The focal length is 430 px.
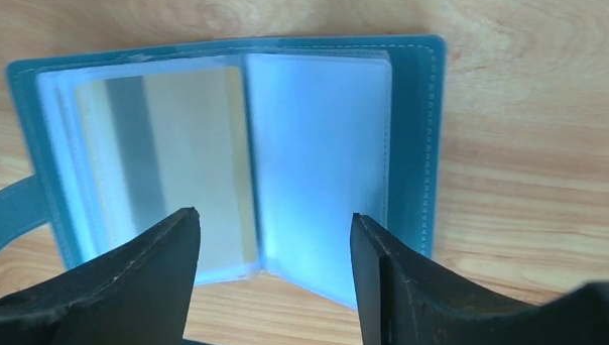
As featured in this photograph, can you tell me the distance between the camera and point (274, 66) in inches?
6.19

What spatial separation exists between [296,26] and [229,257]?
0.098 meters

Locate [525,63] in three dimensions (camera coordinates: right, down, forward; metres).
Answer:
(0.077, -0.038, 0.152)

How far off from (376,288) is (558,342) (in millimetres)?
62

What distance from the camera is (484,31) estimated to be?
150 mm

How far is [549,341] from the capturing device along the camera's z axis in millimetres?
39

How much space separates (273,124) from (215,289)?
9.7cm

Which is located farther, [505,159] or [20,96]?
[505,159]

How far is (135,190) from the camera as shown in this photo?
164mm

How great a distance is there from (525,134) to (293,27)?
9.4 cm

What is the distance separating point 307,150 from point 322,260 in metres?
0.048

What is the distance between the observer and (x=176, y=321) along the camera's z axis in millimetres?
117

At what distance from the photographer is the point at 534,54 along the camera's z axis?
0.494ft

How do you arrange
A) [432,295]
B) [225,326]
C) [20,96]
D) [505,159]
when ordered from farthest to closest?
[225,326] → [505,159] → [20,96] → [432,295]

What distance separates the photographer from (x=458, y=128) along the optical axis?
0.540 ft

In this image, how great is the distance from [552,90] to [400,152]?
57 mm

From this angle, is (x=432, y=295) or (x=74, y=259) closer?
(x=432, y=295)

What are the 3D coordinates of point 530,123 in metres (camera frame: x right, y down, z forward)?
(0.083, -0.018, 0.160)

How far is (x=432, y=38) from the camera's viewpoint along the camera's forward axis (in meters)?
0.150

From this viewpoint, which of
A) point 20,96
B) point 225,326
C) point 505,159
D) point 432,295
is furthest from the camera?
point 225,326

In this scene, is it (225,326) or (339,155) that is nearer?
(339,155)

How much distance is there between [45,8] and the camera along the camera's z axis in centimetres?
17.3

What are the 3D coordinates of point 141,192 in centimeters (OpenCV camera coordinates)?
(-6.3, 0.8, 16.4)
